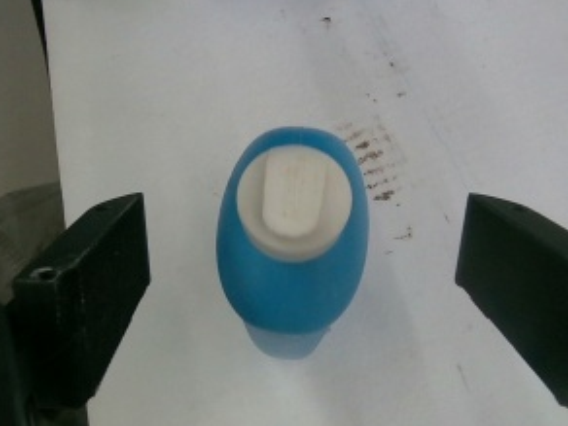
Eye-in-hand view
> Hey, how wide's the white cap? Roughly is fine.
3 centimetres
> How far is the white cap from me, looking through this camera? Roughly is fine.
12 centimetres
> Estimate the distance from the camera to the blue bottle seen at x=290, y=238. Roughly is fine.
12 centimetres
